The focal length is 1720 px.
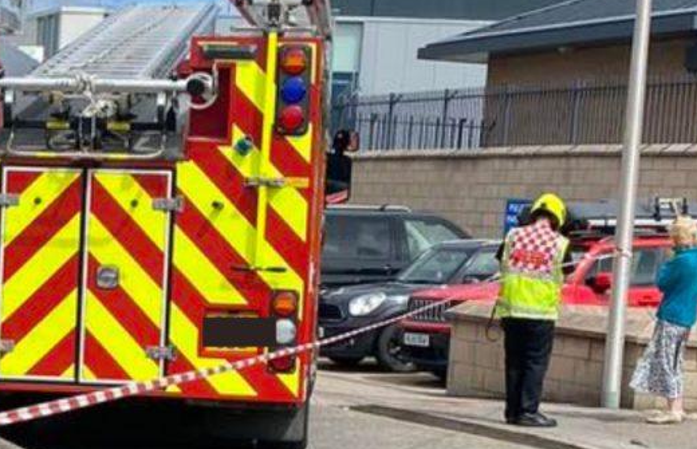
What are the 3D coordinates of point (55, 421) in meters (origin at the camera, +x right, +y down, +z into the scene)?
(-1.99, 1.35, 11.69)

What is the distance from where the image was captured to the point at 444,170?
28.2 metres

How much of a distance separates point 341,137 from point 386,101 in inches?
726

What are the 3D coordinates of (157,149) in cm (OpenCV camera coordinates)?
(-109, -43, 985)

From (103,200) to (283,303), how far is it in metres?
1.19

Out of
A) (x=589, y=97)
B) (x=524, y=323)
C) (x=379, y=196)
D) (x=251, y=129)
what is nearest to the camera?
(x=251, y=129)

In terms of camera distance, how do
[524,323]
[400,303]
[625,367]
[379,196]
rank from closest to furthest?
[524,323] < [625,367] < [400,303] < [379,196]

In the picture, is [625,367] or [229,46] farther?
[625,367]

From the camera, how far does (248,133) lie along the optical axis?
9.86m

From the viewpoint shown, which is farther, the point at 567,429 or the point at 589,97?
the point at 589,97

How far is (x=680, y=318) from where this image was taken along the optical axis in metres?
14.0

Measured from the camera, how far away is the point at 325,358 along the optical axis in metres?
21.6

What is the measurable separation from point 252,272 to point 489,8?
42.3 meters

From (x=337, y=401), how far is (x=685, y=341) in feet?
10.1

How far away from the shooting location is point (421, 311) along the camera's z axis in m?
18.4

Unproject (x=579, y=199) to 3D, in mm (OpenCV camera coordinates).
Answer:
(3278, -368, 24927)

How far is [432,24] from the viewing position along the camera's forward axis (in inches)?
1880

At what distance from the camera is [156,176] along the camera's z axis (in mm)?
9829

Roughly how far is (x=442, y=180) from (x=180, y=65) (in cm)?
1838

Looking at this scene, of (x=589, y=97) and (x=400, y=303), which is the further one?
(x=589, y=97)

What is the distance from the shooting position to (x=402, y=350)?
1959 centimetres

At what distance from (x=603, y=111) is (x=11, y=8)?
50.8ft

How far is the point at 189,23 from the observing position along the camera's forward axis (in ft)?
35.9
